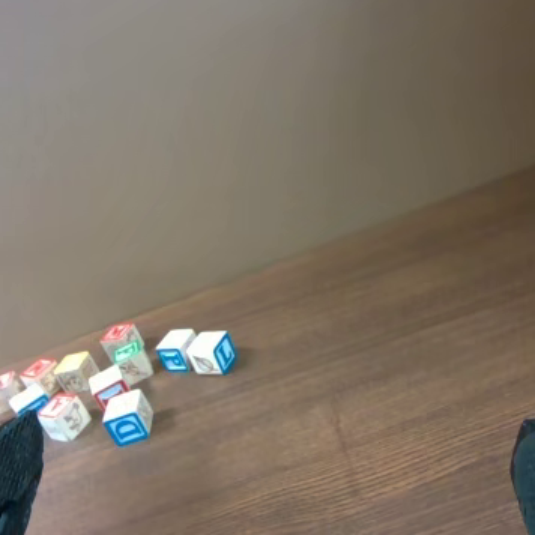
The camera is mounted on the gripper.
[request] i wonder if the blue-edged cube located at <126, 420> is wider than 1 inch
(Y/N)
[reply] Y
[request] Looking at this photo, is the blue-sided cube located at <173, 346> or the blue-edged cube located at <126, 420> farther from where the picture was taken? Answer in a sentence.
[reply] In terms of distance to the camera, between the blue-sided cube located at <173, 346> and the blue-edged cube located at <126, 420> the larger belongs to the blue-sided cube.
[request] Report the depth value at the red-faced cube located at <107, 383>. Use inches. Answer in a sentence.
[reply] The distance between the lens and the red-faced cube located at <107, 383> is 17.7 inches.
